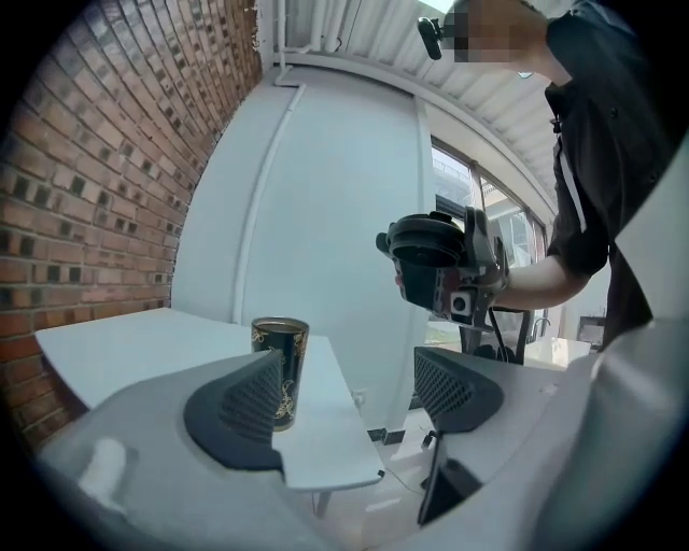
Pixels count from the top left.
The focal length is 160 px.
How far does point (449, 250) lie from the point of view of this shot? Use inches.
The depth is 5.5 inches.

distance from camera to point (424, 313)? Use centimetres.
83.7 centimetres.

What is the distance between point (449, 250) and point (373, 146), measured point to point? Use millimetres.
1020 millimetres or so.

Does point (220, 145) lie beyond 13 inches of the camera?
Yes.

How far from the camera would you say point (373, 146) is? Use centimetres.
Looks like 83.6 centimetres.

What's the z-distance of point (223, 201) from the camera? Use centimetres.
Around 65.9 centimetres.

